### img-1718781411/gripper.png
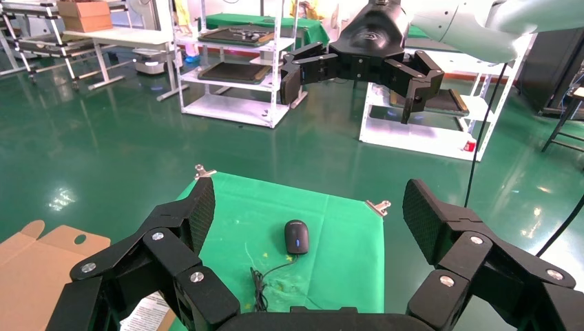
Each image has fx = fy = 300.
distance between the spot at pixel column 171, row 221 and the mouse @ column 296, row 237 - 0.631m
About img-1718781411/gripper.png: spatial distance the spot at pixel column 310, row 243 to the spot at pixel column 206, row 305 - 0.702m
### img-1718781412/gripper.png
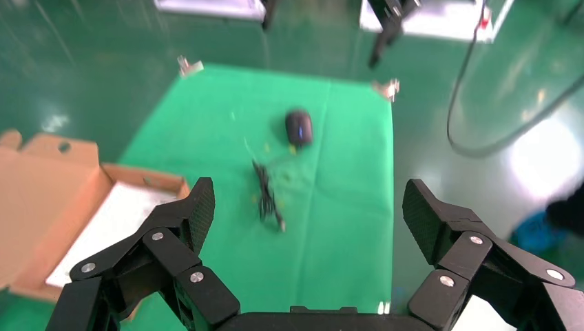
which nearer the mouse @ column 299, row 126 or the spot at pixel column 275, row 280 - the spot at pixel column 275, row 280
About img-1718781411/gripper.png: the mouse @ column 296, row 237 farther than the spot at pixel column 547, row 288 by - 0.644m
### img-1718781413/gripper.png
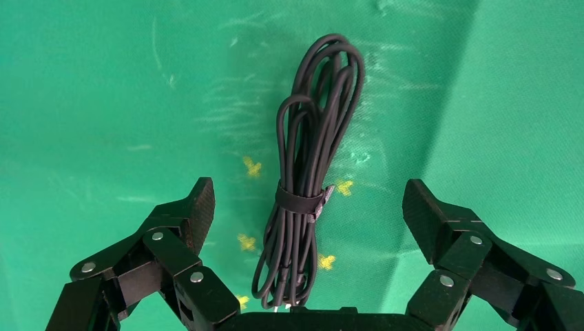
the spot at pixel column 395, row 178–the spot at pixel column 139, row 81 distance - 0.180m
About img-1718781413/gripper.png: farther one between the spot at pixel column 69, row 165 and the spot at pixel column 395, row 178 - the spot at pixel column 69, row 165
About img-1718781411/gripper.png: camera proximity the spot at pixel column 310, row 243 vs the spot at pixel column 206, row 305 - the spot at pixel column 206, row 305
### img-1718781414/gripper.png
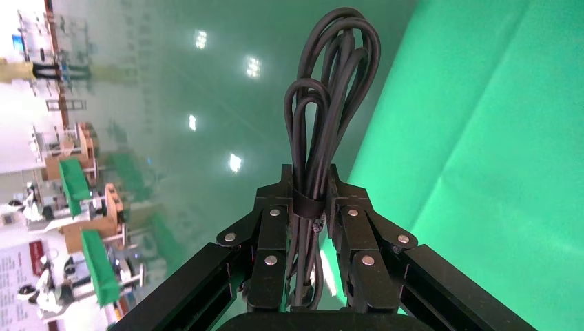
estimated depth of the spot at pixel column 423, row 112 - 0.362m
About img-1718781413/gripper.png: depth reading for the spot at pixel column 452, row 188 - 0.191m
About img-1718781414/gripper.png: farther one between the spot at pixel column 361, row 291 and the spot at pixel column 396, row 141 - the spot at pixel column 396, row 141
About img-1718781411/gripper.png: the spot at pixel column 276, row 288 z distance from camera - 0.647m
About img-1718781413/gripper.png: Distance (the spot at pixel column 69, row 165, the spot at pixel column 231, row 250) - 0.138m
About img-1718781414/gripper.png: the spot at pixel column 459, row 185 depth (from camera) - 0.348m
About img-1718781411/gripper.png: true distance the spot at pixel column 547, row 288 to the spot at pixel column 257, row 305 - 0.593m
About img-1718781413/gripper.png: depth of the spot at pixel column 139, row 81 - 0.197m
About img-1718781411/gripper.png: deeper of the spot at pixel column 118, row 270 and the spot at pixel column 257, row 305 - the spot at pixel column 257, row 305
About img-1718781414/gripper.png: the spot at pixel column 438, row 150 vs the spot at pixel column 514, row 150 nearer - the spot at pixel column 514, row 150
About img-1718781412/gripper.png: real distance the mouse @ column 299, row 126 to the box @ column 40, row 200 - 0.494m
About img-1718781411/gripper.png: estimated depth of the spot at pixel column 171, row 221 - 0.117m
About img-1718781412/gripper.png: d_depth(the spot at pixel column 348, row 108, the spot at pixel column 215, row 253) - 0.182m
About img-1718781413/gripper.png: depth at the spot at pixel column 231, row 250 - 0.226m
